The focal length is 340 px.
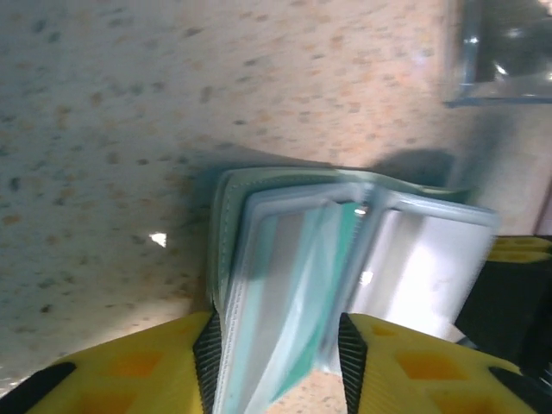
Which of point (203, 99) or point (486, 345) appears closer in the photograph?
point (203, 99)

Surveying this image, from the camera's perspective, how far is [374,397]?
0.06 m

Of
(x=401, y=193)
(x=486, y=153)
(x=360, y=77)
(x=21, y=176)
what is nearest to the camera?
(x=21, y=176)

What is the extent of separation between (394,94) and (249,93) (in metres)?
0.07

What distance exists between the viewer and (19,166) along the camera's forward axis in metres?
0.07

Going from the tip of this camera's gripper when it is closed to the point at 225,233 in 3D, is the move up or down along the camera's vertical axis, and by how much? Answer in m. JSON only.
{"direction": "up", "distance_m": 0.026}

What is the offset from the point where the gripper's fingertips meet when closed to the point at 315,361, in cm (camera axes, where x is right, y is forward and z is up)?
(1.6, 5.5, -3.5)

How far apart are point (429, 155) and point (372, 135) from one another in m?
0.05

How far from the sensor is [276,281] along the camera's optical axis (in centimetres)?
11.6

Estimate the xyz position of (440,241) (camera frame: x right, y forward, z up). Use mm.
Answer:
(74, 150, -15)

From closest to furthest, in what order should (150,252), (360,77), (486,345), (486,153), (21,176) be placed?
(21,176), (150,252), (360,77), (486,345), (486,153)

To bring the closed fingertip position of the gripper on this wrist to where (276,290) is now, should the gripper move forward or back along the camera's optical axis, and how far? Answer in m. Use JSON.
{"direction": "forward", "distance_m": 0.025}

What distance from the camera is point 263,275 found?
112mm

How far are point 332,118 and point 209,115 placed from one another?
0.154 feet

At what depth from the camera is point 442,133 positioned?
0.551ft

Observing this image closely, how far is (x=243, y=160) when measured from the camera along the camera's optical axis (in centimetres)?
9.9

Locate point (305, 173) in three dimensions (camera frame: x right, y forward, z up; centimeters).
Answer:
(1.0, 11.4, 1.1)

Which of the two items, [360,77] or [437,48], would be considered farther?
[437,48]

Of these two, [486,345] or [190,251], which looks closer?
[190,251]

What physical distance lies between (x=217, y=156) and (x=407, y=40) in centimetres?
8.7

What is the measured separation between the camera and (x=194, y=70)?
80 millimetres

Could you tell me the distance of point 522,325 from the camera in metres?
0.16

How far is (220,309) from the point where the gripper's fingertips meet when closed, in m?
0.02

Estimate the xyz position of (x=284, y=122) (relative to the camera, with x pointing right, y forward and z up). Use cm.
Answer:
(0.3, 10.3, 2.6)

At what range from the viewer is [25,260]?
7.3 centimetres

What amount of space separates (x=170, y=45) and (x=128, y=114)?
1.8cm

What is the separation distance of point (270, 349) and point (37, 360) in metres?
0.07
